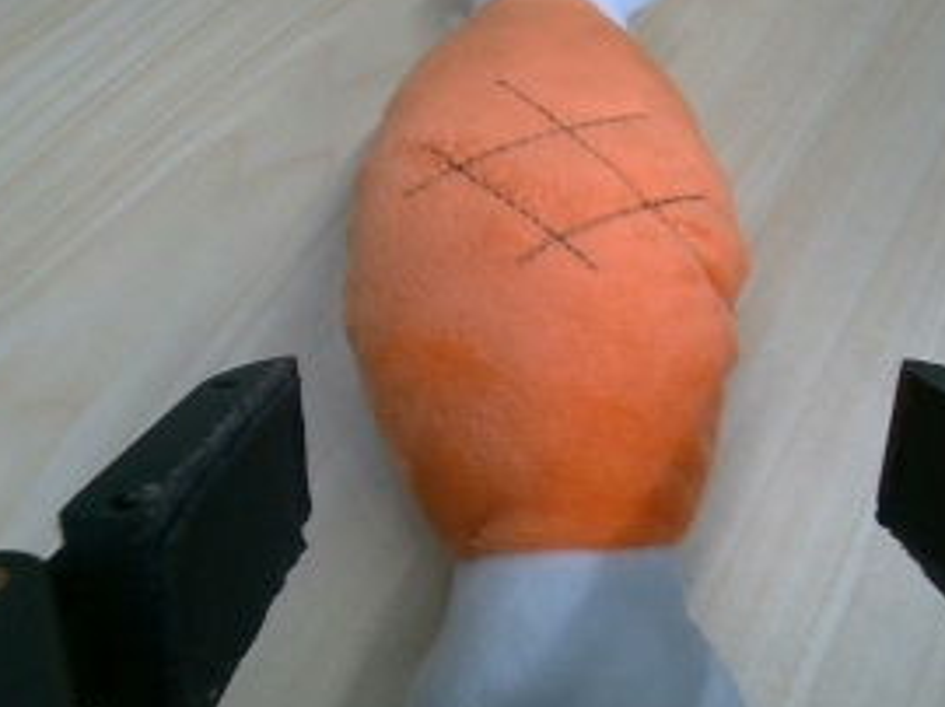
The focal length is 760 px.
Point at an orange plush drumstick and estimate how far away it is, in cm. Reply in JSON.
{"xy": [540, 309], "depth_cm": 12.5}
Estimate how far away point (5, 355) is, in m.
0.163
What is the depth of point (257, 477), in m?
0.082
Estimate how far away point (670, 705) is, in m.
0.115
